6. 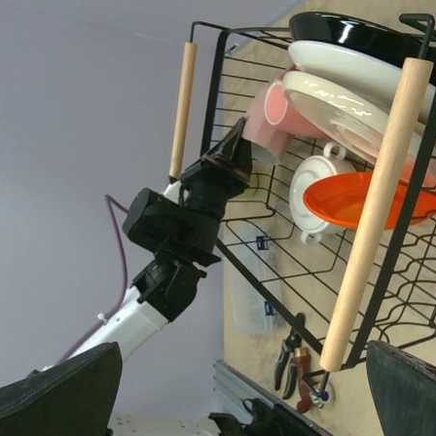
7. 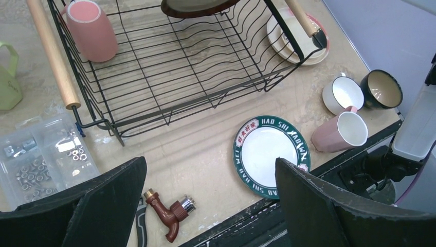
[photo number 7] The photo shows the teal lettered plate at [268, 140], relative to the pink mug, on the left.
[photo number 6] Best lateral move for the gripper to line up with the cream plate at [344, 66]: right.
